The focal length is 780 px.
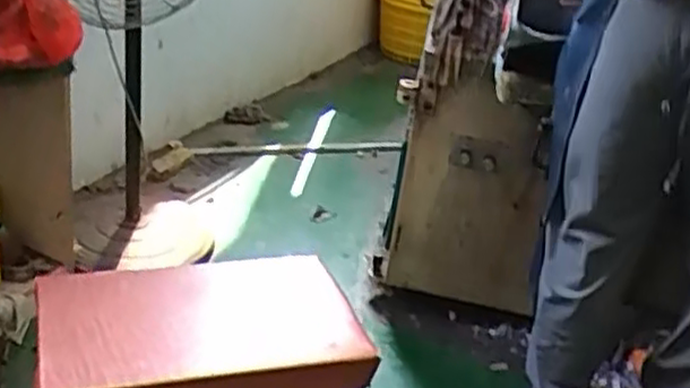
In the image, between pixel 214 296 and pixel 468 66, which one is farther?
pixel 468 66

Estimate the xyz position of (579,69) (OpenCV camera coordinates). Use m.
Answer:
(0.391, -0.208, 1.305)

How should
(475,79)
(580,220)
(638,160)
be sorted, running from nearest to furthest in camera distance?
(638,160) → (580,220) → (475,79)

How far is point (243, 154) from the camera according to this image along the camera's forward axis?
2744mm

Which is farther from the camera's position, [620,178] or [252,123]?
[252,123]

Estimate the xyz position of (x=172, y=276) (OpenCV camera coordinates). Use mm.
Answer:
(-226, 108, 1012)

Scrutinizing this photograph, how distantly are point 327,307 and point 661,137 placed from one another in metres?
0.533

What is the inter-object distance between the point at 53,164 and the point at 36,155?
1.59 inches

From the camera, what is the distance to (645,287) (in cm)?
132.4

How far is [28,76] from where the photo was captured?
1575mm

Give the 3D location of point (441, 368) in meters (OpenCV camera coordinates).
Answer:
(0.214, 0.387, 1.737)

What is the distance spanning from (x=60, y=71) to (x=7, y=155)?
250mm

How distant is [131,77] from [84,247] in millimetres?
473

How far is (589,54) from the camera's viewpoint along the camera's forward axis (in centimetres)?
125.8

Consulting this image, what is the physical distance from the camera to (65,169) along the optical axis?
5.591 ft

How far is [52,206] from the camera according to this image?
1731 millimetres

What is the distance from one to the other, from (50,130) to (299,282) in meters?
0.886

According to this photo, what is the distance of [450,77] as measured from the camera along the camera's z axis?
62.99 inches

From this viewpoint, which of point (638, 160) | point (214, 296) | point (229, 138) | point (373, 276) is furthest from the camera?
point (229, 138)

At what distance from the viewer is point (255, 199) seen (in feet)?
8.622

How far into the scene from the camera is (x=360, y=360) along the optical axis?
879 millimetres

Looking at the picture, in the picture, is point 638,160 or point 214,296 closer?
point 214,296

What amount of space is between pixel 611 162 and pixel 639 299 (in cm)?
34.0
